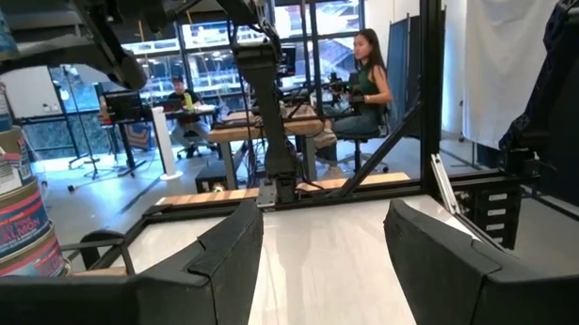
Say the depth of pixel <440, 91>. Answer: The depth is 0.70 meters.
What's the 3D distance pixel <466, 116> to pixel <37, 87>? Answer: About 5.22 meters apart.
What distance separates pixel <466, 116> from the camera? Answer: It's roughly 3.14 meters from the lens.
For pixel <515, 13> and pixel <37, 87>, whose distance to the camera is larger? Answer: Pixel <37, 87> sits farther back.
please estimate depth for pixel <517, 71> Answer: Roughly 2.40 meters.
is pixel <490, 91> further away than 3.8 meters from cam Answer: No
